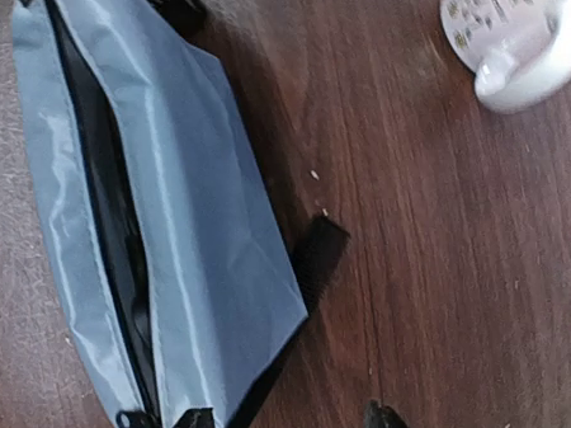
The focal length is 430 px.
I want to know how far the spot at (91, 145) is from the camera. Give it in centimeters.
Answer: 14.5
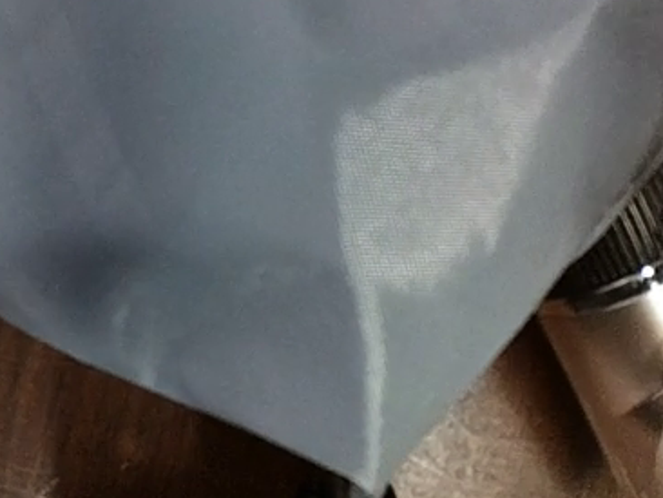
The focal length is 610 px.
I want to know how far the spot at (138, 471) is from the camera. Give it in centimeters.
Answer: 9.6
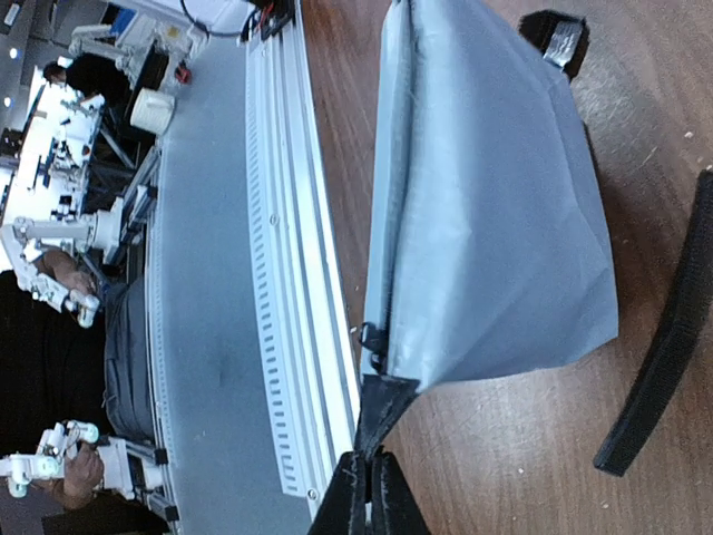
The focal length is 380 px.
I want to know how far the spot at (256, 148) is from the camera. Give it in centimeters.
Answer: 44.4
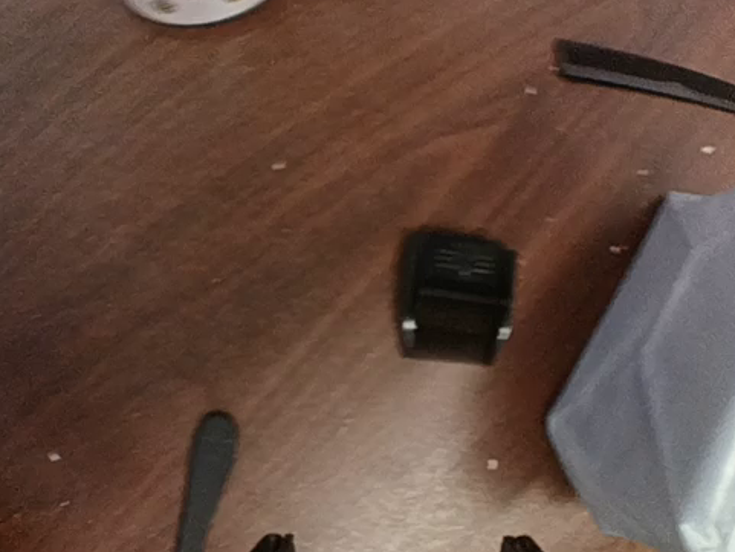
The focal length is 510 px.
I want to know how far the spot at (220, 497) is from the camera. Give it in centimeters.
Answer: 19.7
